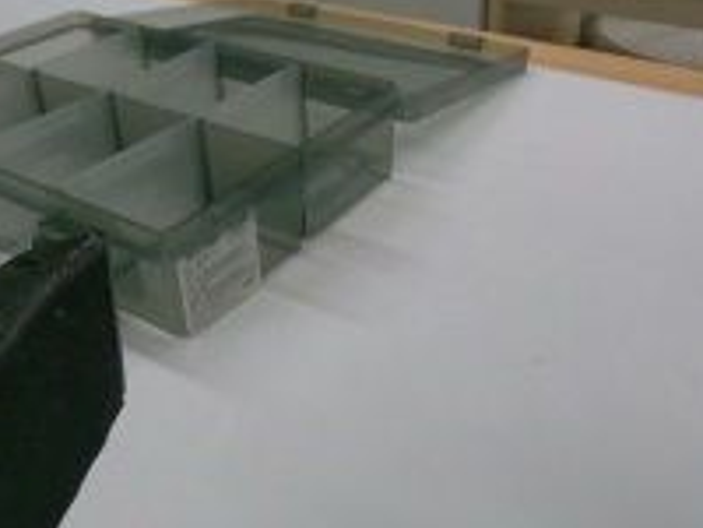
[request] camera to the spot at (x=680, y=198) distance pls
[reply] 30.1 centimetres
[request] Estimate the camera's range to the spot at (x=493, y=494).
[reply] 18.9 centimetres
[request] Please identify which of the spot at (x=318, y=466) and the spot at (x=405, y=65) is nearest the camera.
[reply] the spot at (x=318, y=466)
[request] How far away does the spot at (x=152, y=452) sit from the point where this was shot?
[reply] 20.4 centimetres
[request] Report the depth value at the spot at (x=314, y=212).
[reply] 27.6 centimetres
[request] The spot at (x=493, y=494) to the spot at (x=314, y=212), how far?
[reply] 12.4 centimetres
[request] What depth would a depth sensor at the camera report for the spot at (x=54, y=128)?
[reply] 28.4 centimetres
